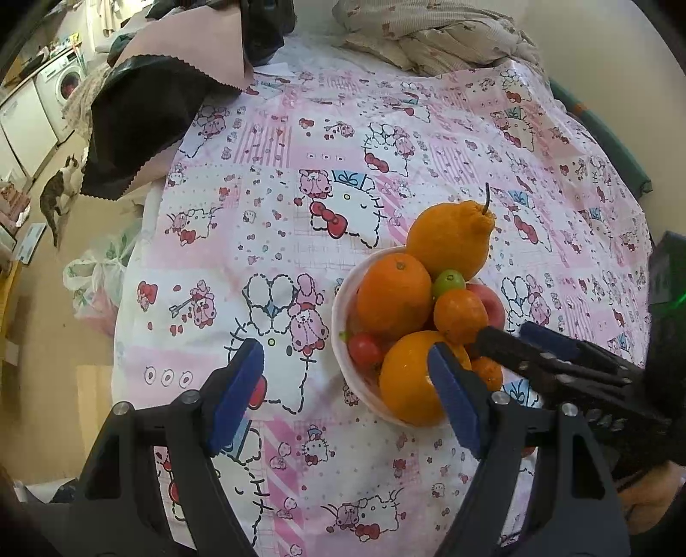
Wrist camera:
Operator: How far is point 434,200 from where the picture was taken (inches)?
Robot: 14.7
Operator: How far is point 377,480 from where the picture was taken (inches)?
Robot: 7.3
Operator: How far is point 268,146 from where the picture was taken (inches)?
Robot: 14.2
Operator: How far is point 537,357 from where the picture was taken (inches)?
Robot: 4.0
